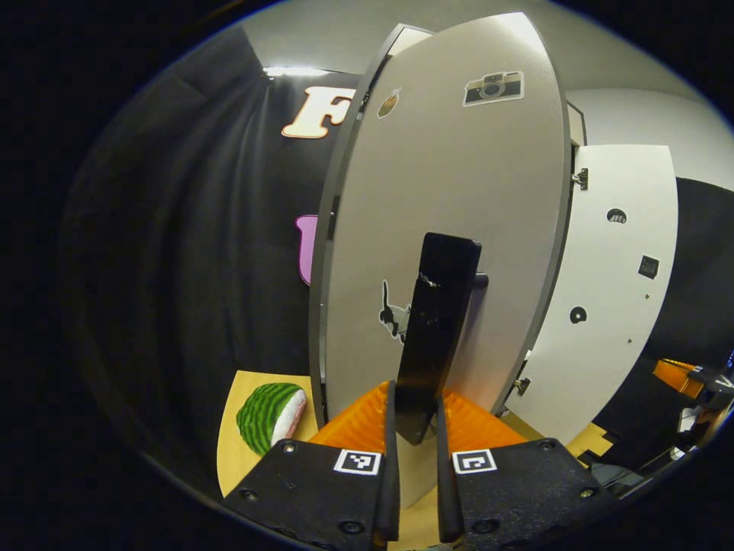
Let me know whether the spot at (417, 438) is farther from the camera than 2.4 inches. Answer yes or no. yes
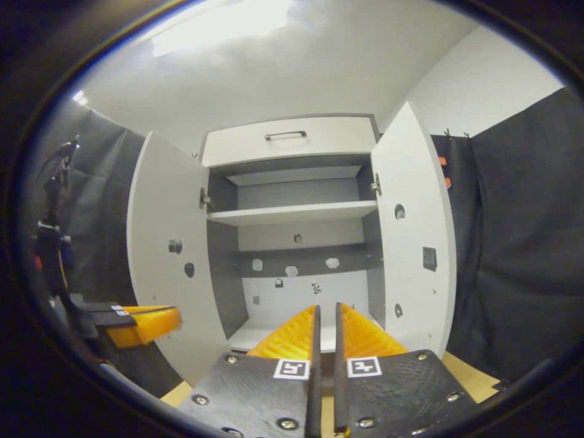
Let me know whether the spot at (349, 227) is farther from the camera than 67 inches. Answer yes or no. no
